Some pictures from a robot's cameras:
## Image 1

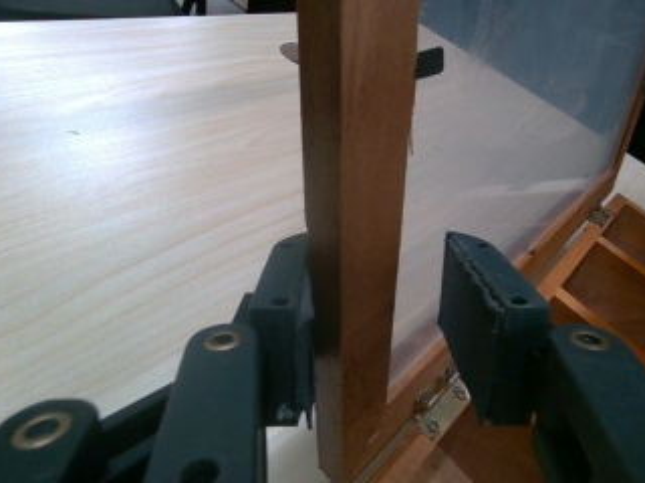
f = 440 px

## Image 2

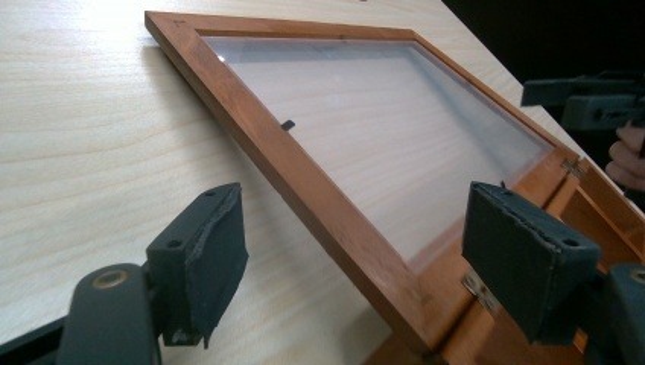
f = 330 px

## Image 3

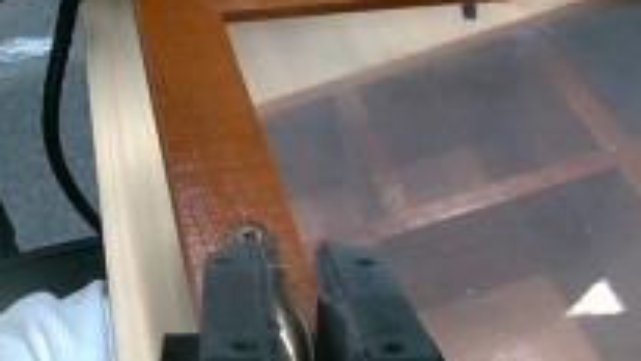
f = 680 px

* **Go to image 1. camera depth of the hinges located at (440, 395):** 129 mm.
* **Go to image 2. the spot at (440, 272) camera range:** 104 mm.
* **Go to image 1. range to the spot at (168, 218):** 226 mm.
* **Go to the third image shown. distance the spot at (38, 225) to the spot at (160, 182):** 1031 mm.
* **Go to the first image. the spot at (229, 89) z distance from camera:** 327 mm.
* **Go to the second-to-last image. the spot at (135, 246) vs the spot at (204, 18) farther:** The spot at (204, 18).
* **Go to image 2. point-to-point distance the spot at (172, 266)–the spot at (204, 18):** 176 mm.
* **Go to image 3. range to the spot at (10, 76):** 1525 mm.
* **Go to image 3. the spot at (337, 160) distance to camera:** 196 mm.
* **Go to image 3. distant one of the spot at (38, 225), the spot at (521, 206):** The spot at (38, 225).
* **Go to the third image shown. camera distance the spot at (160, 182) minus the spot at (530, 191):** 102 mm.
